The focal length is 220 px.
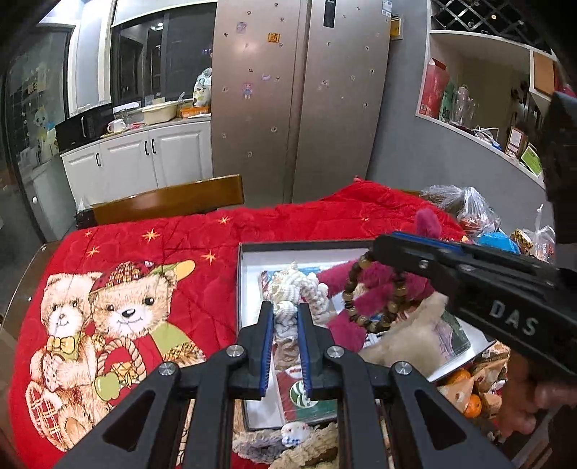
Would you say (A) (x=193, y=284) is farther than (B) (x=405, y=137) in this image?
No

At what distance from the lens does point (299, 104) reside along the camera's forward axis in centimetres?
92.2

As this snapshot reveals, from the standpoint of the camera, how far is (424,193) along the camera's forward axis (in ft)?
1.937

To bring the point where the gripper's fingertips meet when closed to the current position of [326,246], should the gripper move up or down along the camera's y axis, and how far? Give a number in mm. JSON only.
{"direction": "up", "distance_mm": 37}

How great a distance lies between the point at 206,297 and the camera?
0.255 metres

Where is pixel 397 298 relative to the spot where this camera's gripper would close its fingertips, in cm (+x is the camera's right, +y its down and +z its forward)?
(7.8, 0.0, 0.4)

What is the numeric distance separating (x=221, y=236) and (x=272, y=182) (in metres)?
0.918

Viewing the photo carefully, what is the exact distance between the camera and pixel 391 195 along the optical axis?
453 millimetres

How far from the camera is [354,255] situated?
308 millimetres

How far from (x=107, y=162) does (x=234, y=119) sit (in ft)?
3.569

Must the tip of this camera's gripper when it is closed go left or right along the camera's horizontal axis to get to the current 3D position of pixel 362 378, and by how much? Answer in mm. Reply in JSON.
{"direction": "right", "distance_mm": 27}

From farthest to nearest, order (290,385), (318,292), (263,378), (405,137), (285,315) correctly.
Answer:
(405,137), (290,385), (318,292), (285,315), (263,378)

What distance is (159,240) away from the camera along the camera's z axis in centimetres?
32.2

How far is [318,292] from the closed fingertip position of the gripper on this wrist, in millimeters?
28

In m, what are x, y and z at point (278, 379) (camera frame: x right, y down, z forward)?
(-0.005, 0.124, 0.184)

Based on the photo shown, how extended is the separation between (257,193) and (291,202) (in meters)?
0.216

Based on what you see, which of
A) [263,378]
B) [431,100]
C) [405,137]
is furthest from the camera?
[405,137]

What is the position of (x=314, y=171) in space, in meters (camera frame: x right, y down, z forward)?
(0.171, -0.430, 1.181)

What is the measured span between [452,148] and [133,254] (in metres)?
1.109

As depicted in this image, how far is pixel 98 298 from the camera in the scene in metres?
0.223

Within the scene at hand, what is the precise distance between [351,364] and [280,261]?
22.5 centimetres

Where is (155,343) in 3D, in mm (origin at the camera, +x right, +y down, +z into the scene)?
(-141, 105, 198)

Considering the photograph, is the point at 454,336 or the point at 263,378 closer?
the point at 263,378

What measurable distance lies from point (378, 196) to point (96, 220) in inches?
26.57

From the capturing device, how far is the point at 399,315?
24.5 cm

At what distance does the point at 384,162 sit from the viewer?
44.77 inches

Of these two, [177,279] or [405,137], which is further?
[405,137]
